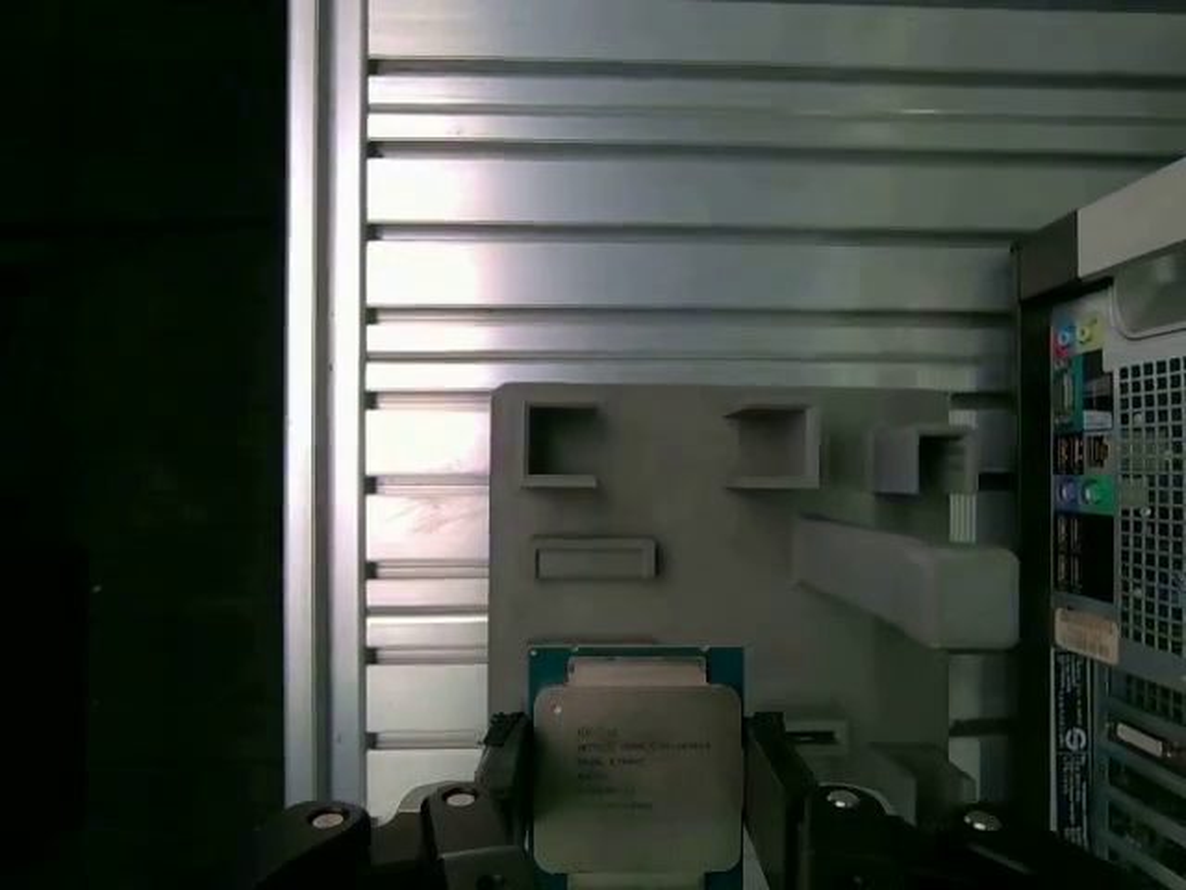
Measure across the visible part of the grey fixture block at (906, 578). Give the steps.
Real size: about 2.8 cm
Edge pixels: (898, 629), (913, 539)
Apparent size = sqrt((913 - 898)^2 + (629 - 539)^2) = 91 px
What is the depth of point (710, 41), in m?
0.35
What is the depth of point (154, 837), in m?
1.16
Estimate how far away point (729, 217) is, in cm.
35.3
